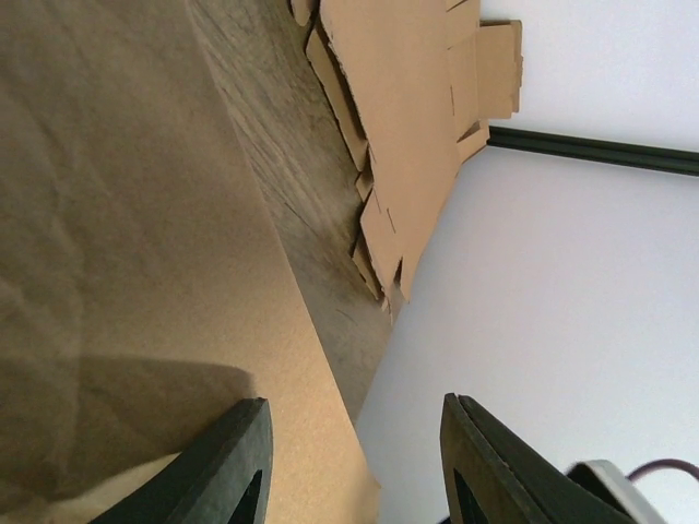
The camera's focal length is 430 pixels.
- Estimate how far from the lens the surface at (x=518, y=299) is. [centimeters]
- Maybe 75.7cm.
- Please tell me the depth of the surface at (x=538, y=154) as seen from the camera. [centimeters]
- Around 84.6cm.
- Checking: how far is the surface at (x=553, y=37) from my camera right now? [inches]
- The surface at (x=553, y=37) sits about 24.8in away.
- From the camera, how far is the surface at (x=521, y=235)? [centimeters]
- The depth is 79.7cm.
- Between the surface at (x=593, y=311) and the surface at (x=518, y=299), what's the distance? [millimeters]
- Approximately 120mm.
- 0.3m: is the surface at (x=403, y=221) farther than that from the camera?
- yes
